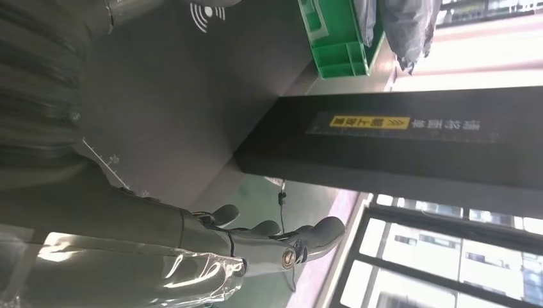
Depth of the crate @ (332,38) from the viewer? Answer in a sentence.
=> The depth of the crate @ (332,38) is 18.6 inches.
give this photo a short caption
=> robot hand beside a dark work surface
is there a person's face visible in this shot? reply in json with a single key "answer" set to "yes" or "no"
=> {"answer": "no"}
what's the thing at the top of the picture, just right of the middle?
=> it's a green plastic crate.
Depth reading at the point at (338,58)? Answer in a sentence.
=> The point at (338,58) appears at a camera distance of 19.5 inches.
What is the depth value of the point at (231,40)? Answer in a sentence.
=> In this image, the depth of the point at (231,40) is roughly 12.9 inches.
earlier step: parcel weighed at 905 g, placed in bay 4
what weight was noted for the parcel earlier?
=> 905 g
